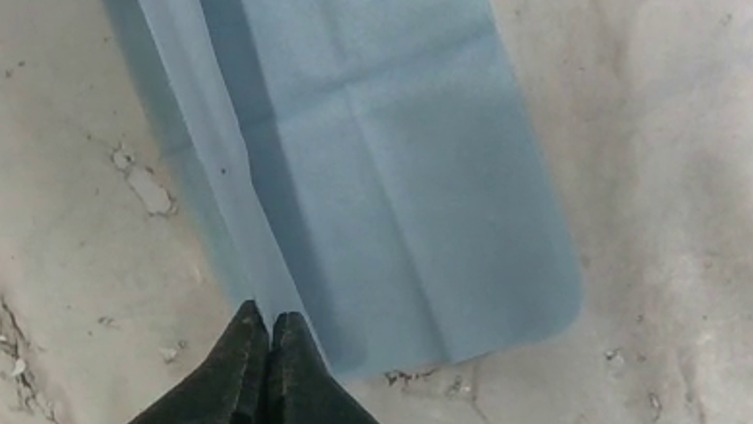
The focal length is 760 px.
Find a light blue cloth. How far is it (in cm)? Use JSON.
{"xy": [361, 150], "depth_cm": 16.0}
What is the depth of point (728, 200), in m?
0.138
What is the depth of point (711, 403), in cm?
14.9
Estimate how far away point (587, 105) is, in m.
0.142
